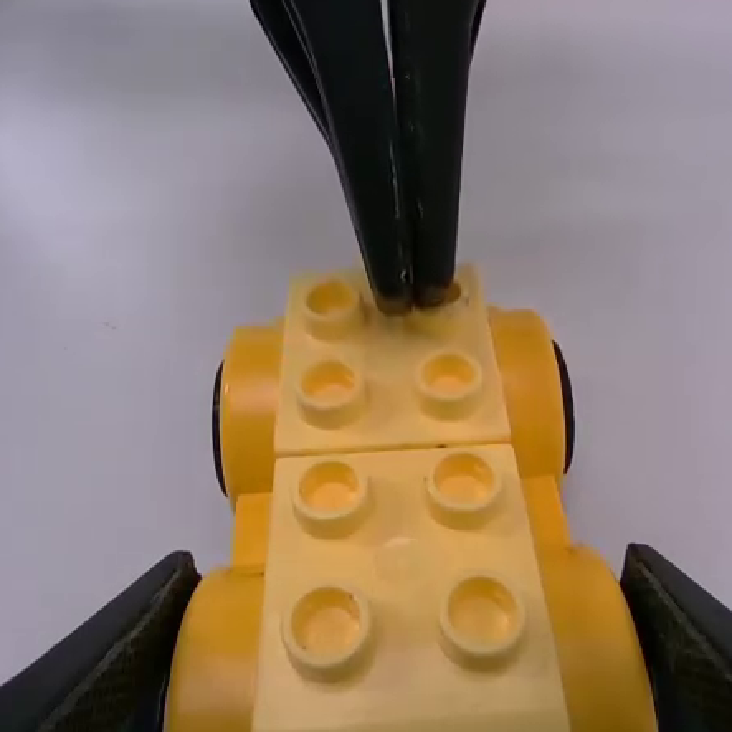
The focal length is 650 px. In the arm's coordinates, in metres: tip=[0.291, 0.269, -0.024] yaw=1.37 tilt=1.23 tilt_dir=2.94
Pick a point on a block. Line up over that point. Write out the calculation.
Block: at (405, 627)
Going straight down, the gripper lands at: (414, 587)
Error right in the picture ≈ -0.001 m
Error up in the picture ≈ -0.014 m
Picture right, in the arm's axes = (cos(yaw), sin(yaw)) = (cos(1.37), sin(1.37)) = (0.199, 0.980)
Picture up, in the arm's axes = (-sin(yaw), cos(yaw)) = (-0.980, 0.199)
Move = error right × picture right + error up × picture up = -0.001 × (0.199, 0.980) + (-0.014) × (-0.980, 0.199) = (0.014, -0.004) m
Target = tip + move = (0.291, 0.269) + (0.014, -0.004) = (0.305, 0.265) m
Distance to move = √(0.014² + (-0.004)²) = 0.015 m
Lined up already (within 0.02 m)? 0.015 < 0.02, so yes
